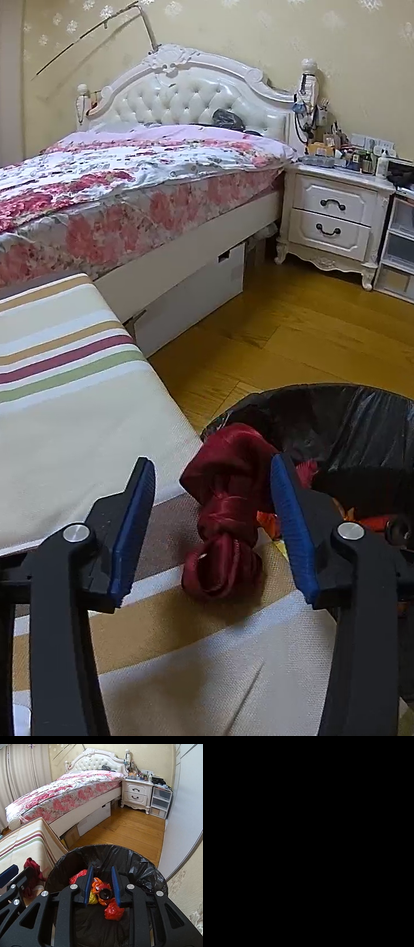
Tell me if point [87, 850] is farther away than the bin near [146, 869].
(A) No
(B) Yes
(B)
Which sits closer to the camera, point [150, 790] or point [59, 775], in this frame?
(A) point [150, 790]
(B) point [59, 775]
(A)
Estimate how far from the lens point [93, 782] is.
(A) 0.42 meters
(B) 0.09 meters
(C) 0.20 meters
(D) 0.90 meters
(D)
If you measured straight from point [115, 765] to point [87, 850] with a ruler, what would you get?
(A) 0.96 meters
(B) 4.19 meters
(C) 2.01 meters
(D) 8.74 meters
(C)
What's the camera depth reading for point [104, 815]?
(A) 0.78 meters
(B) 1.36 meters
(B)
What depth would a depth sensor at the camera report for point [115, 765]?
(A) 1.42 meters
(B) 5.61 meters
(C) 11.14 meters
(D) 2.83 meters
(A)
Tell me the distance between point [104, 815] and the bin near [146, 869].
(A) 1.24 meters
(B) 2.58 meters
(A)
